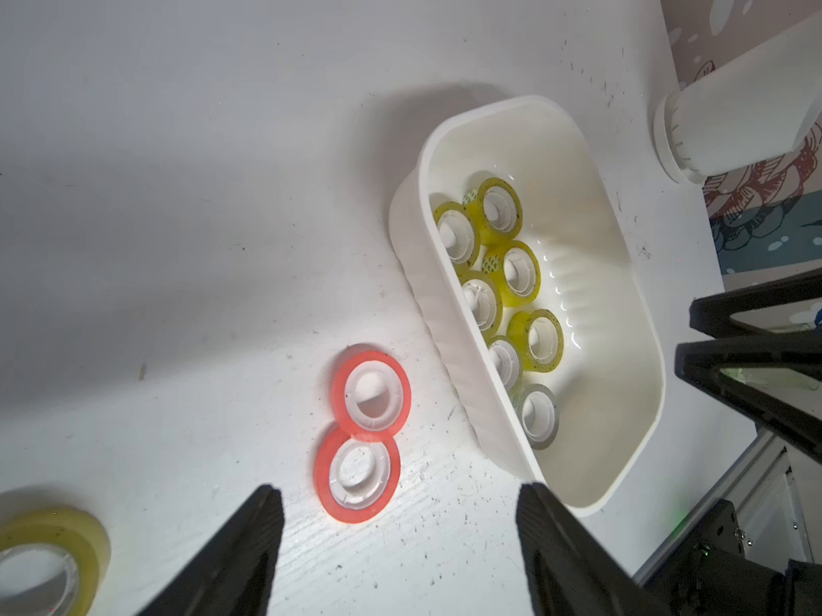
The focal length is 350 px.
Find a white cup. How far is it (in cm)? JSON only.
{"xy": [715, 132], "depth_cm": 39.2}
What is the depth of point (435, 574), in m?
0.232
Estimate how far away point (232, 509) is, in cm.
18.1
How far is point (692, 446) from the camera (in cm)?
40.5
